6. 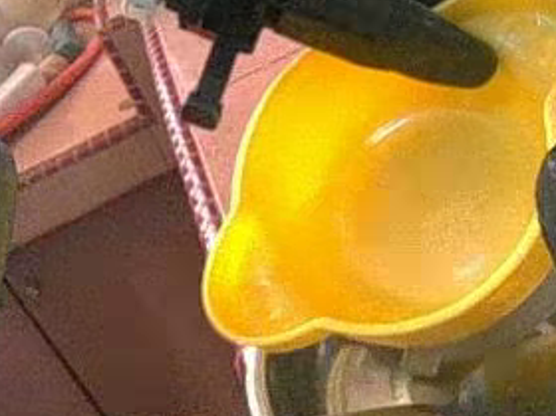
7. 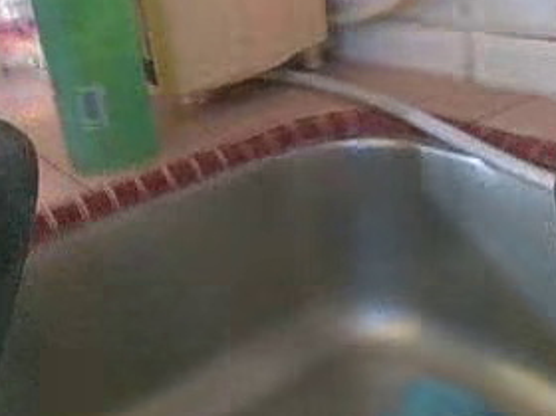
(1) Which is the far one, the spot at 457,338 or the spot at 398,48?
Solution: the spot at 398,48
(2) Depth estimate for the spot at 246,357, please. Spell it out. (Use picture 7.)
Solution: fifty-two centimetres
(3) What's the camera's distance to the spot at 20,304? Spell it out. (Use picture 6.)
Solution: ninety-three centimetres
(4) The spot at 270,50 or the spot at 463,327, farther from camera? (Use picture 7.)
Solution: the spot at 270,50
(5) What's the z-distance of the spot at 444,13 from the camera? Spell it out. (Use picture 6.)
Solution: twenty-nine centimetres
